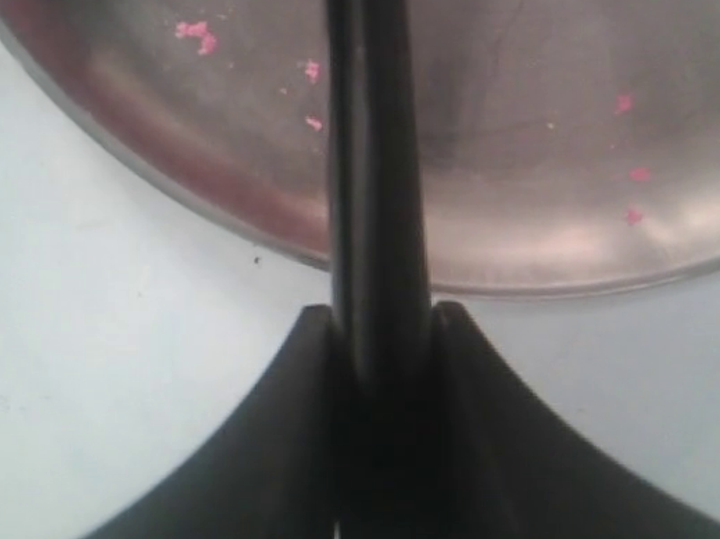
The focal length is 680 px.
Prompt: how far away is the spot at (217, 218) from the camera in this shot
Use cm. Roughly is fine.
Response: 15

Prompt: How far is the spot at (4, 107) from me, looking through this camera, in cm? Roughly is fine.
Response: 16

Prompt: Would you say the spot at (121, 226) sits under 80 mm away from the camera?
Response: no

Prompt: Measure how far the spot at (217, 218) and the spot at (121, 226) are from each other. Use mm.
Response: 27

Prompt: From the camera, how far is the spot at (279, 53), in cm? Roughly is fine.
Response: 15

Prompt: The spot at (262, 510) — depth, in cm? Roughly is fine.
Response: 7

